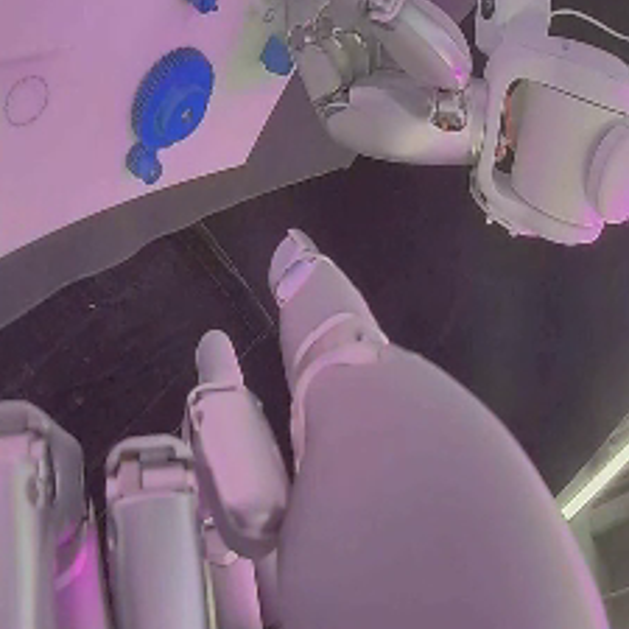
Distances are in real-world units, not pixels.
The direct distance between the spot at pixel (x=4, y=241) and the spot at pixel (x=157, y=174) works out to 10.8 cm.
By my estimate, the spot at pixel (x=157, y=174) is 25.1 cm from the camera.
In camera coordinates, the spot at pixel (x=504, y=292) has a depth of 96.6 cm.
